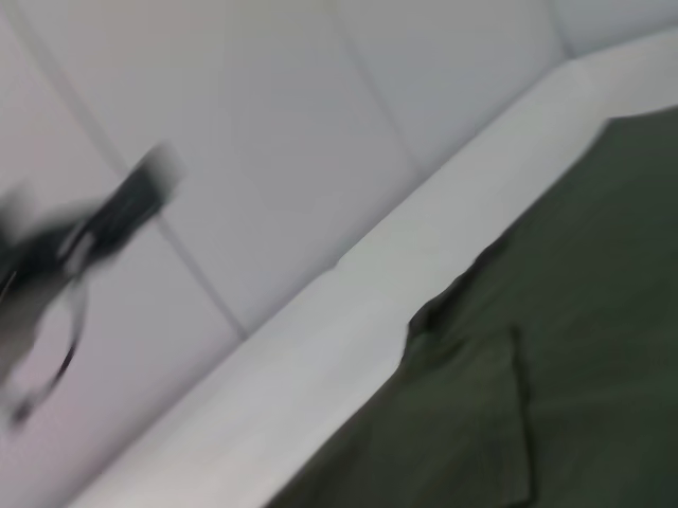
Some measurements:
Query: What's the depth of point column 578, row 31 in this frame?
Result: Estimated at 1119 millimetres.
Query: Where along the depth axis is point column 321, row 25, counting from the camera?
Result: Depth: 929 millimetres.
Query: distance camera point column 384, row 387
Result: It's roughly 557 millimetres from the lens.
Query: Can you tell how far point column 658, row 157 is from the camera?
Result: Close to 645 millimetres.
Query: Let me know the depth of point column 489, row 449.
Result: Maybe 424 millimetres.
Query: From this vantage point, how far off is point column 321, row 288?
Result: Somewhere near 880 millimetres.
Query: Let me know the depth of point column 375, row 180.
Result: Roughly 1008 millimetres.
